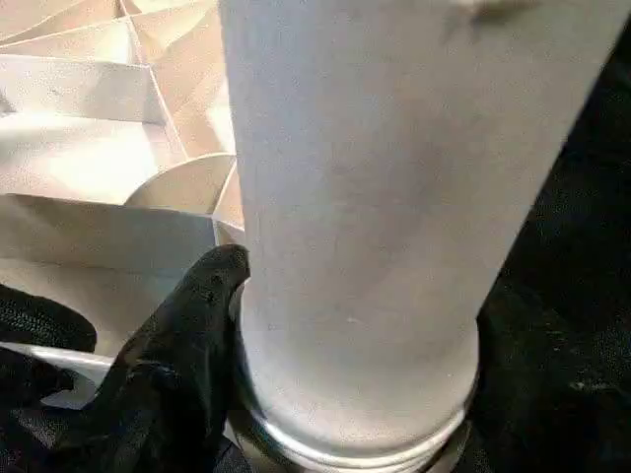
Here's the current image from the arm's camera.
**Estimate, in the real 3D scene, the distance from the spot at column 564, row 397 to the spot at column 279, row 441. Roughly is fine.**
5 centimetres.

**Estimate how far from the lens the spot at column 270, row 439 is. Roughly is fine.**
8 centimetres.

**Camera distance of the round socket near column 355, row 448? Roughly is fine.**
8 centimetres.

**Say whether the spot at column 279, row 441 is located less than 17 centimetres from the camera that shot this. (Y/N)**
Y.

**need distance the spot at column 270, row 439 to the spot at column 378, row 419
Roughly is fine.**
2 centimetres.

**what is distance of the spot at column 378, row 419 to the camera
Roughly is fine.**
7 centimetres.

